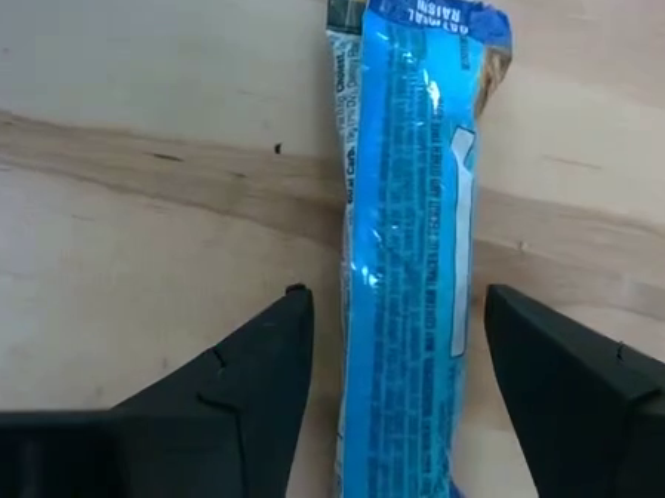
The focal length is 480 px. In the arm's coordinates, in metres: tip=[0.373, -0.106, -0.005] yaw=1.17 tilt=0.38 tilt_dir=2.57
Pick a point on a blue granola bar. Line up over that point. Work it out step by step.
Blue granola bar: pixel (410, 218)
Where the gripper would land: (411, 311)
Error right in the picture: about -0.002 m
Error up in the picture: about 0.021 m
Picture right, in the arm's axes = (cos(yaw), sin(yaw)) = (cos(1.17), sin(1.17)) = (0.390, 0.921)
Picture up, in the arm's axes = (-sin(yaw), cos(yaw)) = (-0.921, 0.390)
Move = error right * picture right + error up * picture up = -0.002 * (0.390, 0.921) + 0.021 * (-0.921, 0.390) = (-0.020, 0.006) m
New position = tip + move = (0.373, -0.106) + (-0.020, 0.006) = (0.353, -0.100) m
Length of the move = sqrt((-0.020)^2 + 0.006^2) = 0.021 m
Lined up already (within 0.02 m)? 0.021 >= 0.02, so no
